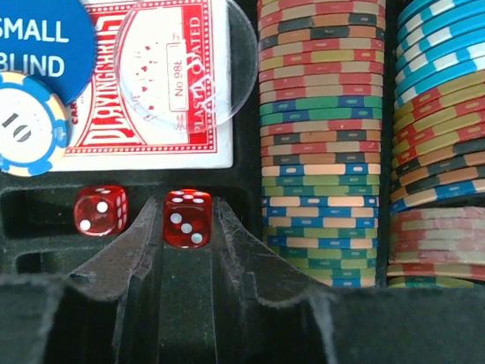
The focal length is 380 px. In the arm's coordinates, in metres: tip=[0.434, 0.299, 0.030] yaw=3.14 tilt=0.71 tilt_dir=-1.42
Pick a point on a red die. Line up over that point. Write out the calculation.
Red die: pixel (187, 223)
Where the gripper would land: (189, 204)
Gap right in the image: about 0.001 m
Gap up in the image: about -0.004 m
Image right, in the arm's axes = (cos(yaw), sin(yaw)) = (cos(3.14), sin(3.14)) = (-1.000, 0.002)
Image up, in the arm's axes = (-sin(yaw), cos(yaw)) = (-0.002, -1.000)
Move = gap right * image right + gap up * image up = 0.001 * (-1.000, 0.002) + (-0.004) * (-0.002, -1.000) = (-0.001, 0.004) m
Target = tip + move = (0.434, 0.299) + (-0.001, 0.004) = (0.433, 0.303) m
Distance to move = sqrt((-0.001)^2 + 0.004^2) = 0.004 m
Lined up to begin with (within 0.02 m)? 0.004 < 0.02, so yes
